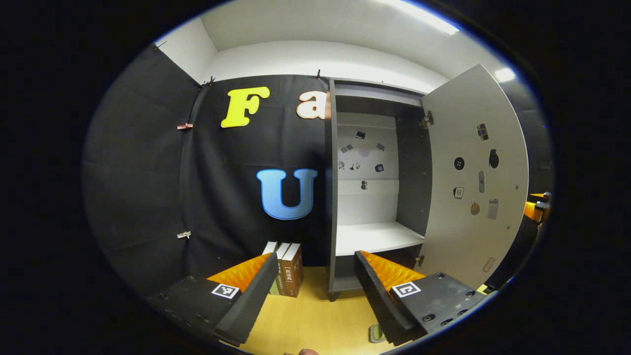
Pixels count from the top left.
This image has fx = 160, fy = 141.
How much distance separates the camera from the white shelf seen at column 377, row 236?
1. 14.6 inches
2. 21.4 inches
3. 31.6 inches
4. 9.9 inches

2

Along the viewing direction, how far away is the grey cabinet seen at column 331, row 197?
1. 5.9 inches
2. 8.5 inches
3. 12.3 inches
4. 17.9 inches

4

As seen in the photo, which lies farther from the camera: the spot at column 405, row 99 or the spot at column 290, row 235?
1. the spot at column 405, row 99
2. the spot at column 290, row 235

2

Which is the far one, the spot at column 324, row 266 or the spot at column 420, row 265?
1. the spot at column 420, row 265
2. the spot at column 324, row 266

2

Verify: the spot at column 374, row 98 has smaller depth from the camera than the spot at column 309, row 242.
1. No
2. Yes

2

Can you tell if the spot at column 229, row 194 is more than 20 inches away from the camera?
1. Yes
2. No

1

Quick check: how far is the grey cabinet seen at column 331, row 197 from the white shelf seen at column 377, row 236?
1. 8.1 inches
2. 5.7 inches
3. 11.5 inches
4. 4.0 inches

3

